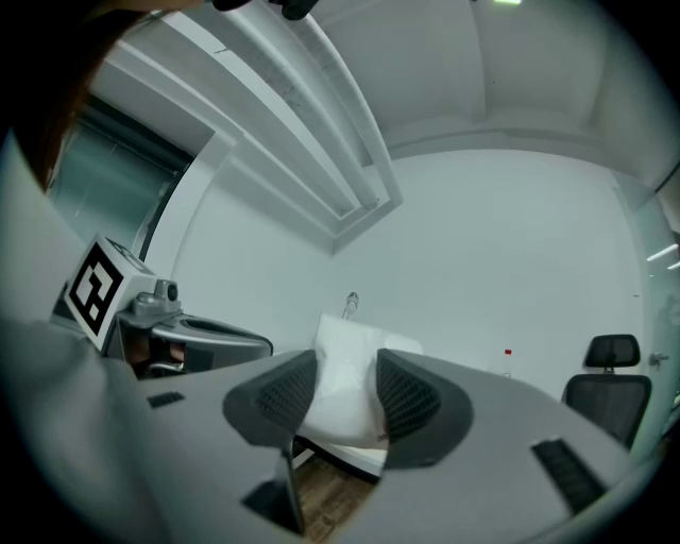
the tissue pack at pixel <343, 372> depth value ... 4in
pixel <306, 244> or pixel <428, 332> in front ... pixel <428, 332>
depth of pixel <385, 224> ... 43in
